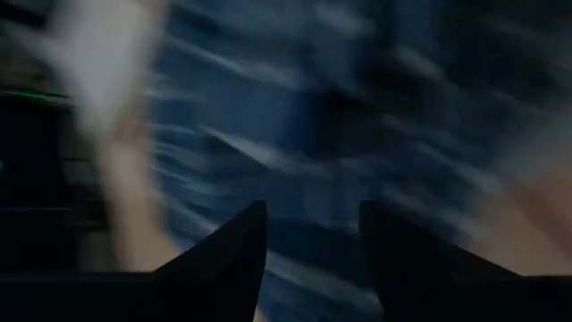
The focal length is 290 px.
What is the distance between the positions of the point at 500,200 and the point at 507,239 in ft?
0.09

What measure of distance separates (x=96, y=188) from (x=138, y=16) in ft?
0.97

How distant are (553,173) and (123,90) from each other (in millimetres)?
516

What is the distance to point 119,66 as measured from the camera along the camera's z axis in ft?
1.52

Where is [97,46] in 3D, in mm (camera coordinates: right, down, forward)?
(-339, -205, 508)

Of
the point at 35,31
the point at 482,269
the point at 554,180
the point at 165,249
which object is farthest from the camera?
the point at 35,31

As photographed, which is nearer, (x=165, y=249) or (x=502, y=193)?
(x=502, y=193)

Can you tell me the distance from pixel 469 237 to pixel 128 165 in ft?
1.60

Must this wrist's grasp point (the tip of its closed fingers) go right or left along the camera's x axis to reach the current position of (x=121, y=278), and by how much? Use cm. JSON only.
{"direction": "left", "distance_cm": 3.0}

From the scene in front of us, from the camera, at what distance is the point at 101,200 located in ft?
1.57

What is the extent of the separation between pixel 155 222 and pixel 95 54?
33.3 cm

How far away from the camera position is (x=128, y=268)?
0.45m

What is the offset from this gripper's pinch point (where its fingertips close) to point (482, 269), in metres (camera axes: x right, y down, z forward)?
(0.029, 0.003, -0.051)

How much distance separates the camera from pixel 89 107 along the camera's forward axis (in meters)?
0.51

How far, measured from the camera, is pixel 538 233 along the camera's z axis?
0.18 m

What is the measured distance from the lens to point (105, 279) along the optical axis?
1.34 inches

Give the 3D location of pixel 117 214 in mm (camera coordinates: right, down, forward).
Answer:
(-288, 88, 483)

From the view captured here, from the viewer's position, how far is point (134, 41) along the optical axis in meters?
0.44

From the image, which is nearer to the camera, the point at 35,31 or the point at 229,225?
the point at 229,225

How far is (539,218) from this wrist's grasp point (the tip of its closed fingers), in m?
0.17

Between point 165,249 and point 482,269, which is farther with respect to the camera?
point 165,249

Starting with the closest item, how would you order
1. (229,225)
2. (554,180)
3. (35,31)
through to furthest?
1. (229,225)
2. (554,180)
3. (35,31)

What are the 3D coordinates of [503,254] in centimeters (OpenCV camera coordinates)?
(14.7, 6.3, 19.4)

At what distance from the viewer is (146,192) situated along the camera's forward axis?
443mm

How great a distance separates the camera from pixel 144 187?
44.6cm

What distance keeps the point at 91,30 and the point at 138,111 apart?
204mm

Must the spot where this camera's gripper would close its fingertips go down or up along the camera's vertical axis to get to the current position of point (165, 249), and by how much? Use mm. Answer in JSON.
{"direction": "down", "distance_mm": 102}
